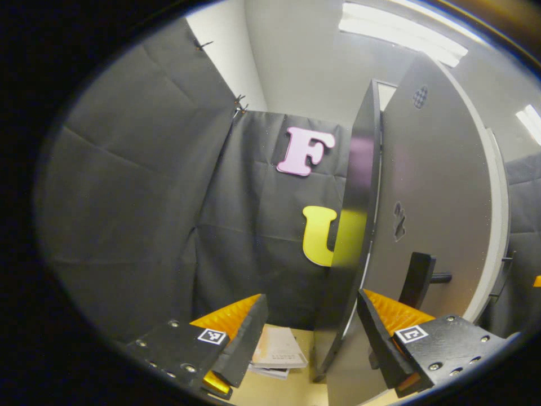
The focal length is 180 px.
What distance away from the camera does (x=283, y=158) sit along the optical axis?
102.1 cm

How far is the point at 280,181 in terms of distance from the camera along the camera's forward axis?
99.2 centimetres

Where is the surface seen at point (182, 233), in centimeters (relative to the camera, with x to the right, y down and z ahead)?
(-46.0, 16.8, 83.4)

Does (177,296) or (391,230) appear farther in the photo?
(177,296)

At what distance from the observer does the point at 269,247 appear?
3.025 feet

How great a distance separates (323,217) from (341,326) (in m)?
0.679

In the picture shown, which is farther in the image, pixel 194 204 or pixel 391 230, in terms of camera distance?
pixel 194 204

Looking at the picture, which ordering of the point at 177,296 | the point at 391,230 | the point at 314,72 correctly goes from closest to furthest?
the point at 391,230
the point at 177,296
the point at 314,72

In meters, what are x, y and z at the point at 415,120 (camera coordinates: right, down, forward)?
(0.228, -0.161, 0.193)

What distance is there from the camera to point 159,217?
694 millimetres

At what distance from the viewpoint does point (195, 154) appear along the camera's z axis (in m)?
0.867

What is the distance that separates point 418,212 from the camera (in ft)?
0.585

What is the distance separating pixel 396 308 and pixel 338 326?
353 millimetres

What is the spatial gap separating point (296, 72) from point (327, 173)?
60.18 inches

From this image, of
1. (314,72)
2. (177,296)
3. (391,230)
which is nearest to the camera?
(391,230)

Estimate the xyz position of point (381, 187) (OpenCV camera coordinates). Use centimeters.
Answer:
(23.3, -3.9, 32.9)

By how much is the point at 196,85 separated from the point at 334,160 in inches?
37.24

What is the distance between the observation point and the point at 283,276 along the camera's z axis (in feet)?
2.909

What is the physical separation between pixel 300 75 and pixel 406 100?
6.161 ft

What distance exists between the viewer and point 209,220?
0.958m

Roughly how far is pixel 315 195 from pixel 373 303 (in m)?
0.891

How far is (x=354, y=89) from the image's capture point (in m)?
1.468

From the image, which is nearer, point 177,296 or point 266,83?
point 177,296
